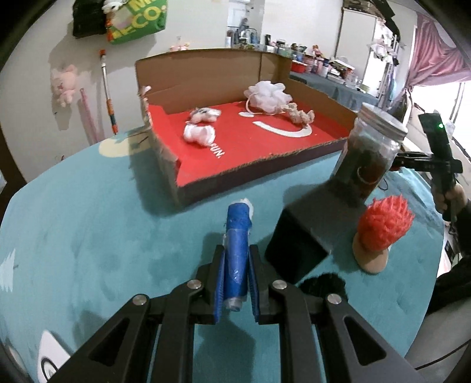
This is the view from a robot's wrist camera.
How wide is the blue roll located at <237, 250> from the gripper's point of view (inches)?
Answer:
0.6 in.
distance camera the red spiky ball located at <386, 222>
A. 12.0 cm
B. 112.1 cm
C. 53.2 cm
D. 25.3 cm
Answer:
A
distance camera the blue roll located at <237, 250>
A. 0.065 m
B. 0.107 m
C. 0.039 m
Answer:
B
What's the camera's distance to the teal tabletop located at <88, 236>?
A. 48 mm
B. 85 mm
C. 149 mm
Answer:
C
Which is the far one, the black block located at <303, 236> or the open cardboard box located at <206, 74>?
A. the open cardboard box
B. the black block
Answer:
A
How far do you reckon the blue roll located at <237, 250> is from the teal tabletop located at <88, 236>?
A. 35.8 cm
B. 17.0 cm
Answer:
B
